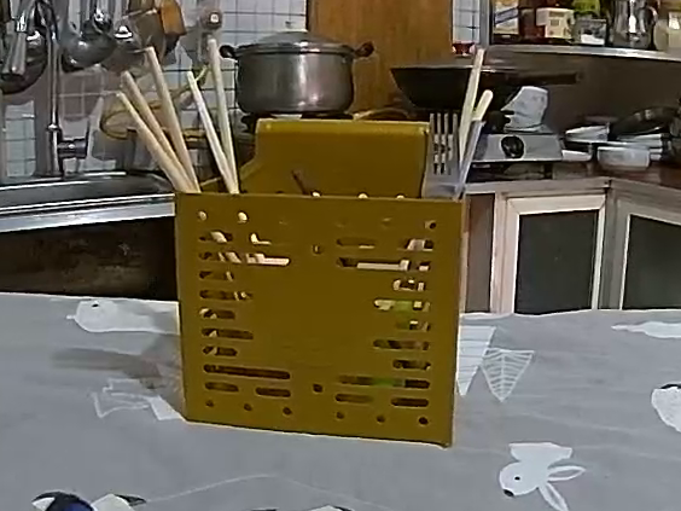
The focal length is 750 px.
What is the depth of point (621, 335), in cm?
54.0
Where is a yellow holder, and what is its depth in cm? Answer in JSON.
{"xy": [321, 319], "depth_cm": 38.5}
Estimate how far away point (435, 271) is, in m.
0.374
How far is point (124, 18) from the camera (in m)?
1.516
